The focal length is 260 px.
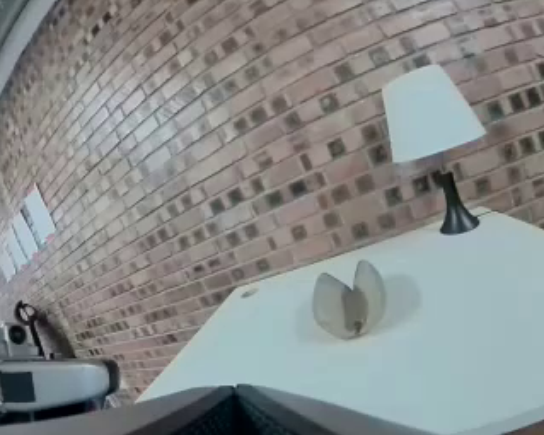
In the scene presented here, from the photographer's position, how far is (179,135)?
0.841 m

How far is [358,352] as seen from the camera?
0.331 meters

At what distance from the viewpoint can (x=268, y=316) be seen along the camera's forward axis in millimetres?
554

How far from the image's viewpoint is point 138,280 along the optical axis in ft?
3.328

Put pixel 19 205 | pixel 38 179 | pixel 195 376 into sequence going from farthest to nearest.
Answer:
pixel 19 205, pixel 38 179, pixel 195 376

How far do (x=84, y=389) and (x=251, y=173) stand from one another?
73.3cm

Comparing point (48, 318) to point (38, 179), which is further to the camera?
point (48, 318)

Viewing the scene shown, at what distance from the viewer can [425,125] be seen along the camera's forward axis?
1.633 ft

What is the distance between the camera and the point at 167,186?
890 millimetres

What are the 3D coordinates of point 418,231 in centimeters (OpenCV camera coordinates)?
(40.6, 2.8, 68.0)

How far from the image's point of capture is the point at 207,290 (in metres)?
0.923

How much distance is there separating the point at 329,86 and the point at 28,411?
842 mm

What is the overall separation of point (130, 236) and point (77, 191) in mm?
395

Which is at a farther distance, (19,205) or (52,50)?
(19,205)

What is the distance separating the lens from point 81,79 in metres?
0.917

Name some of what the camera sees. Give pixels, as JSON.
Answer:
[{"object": "glasses case", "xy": [348, 301]}]

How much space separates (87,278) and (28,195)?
0.701 m

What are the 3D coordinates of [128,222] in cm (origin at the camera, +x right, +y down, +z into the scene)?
(-59.3, 0.7, 97.2)
